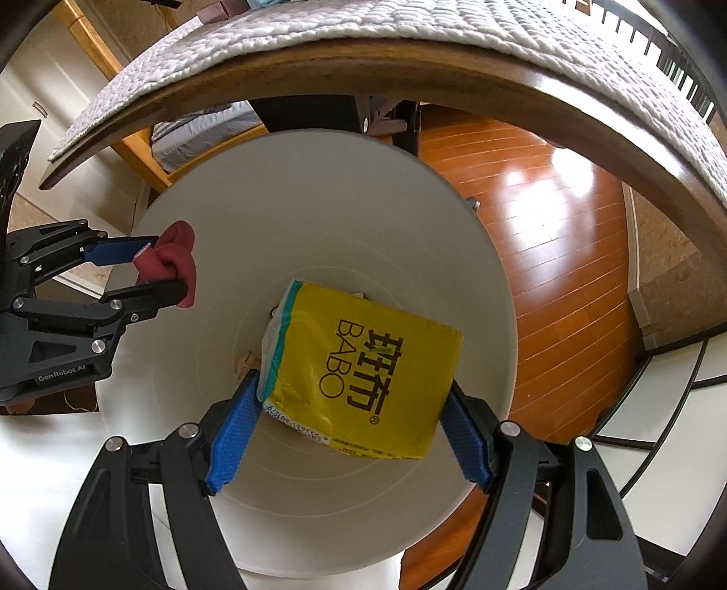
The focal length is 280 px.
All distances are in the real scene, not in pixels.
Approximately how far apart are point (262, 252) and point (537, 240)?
1.103 meters

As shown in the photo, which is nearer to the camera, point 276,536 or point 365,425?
point 365,425

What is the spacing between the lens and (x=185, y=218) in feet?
0.516

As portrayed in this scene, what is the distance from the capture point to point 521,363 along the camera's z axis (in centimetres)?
82.1

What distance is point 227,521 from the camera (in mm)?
138

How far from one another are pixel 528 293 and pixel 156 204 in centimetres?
105.5

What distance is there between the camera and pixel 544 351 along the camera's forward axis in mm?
811

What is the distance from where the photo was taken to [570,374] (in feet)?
2.520

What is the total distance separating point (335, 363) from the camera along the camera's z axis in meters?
0.097

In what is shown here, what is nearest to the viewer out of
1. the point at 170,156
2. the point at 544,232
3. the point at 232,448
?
the point at 232,448

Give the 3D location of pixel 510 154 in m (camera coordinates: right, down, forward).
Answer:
(0.758, -0.724, 1.035)

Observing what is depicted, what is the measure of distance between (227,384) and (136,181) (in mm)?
1805

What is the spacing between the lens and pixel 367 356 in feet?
0.315

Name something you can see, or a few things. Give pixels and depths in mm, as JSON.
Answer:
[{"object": "wooden floor", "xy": [559, 218], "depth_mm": 919}]

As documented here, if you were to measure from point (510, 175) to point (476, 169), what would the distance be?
163 mm

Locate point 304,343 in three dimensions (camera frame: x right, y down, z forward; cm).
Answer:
(-1.7, 1.3, 9.9)

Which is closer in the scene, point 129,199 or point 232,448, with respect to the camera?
point 232,448

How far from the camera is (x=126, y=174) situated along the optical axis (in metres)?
1.147
